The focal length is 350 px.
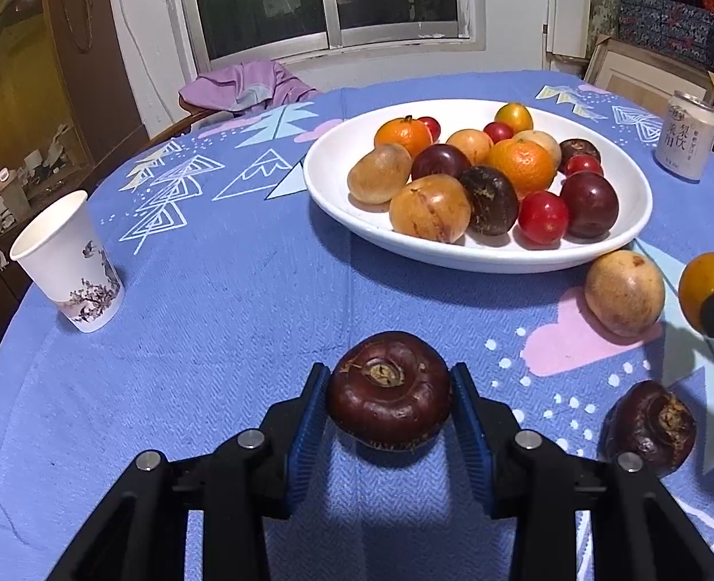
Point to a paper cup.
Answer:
[71,265]

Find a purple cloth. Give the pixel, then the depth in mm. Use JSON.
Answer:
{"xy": [245, 87], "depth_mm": 880}

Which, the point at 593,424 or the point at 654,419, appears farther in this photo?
the point at 593,424

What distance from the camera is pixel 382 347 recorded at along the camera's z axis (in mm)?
118

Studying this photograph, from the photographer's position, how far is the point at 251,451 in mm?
75

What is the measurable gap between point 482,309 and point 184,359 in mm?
164

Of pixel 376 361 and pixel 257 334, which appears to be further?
pixel 257 334

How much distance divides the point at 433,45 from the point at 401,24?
171mm

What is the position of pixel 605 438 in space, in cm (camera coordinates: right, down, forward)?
(10.4, 6.4, 11.2)

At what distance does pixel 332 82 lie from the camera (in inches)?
46.16

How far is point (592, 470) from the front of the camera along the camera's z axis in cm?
6.3

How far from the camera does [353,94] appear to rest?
456 mm

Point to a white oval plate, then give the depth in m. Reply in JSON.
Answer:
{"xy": [337, 184], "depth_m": 0.246}

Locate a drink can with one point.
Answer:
(685, 142)

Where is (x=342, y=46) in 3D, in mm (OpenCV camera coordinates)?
(-79, -961, 1146)

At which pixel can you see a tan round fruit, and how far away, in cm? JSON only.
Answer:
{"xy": [625, 291], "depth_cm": 12.7}

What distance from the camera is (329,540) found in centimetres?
10.7

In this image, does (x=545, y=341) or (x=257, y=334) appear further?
(x=257, y=334)

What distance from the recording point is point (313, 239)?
0.766 feet

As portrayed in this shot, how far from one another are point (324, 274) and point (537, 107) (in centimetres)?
38.7

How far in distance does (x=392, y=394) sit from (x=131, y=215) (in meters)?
0.36

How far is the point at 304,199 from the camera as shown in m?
0.27

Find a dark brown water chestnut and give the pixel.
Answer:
(388, 389)
